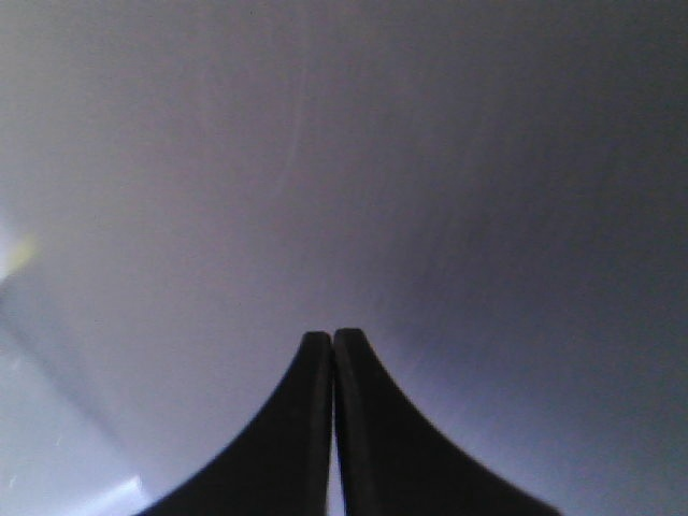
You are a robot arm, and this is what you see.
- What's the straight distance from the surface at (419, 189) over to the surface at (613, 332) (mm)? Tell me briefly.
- About 45 millimetres.
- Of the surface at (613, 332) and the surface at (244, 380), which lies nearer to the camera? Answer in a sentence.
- The surface at (613, 332) is in front.
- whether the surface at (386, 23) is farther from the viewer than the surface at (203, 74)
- No
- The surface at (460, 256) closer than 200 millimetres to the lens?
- Yes
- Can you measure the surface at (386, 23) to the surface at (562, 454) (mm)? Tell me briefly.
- Approximately 94 millimetres.
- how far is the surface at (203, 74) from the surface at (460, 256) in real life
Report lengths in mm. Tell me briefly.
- 97 millimetres or so.
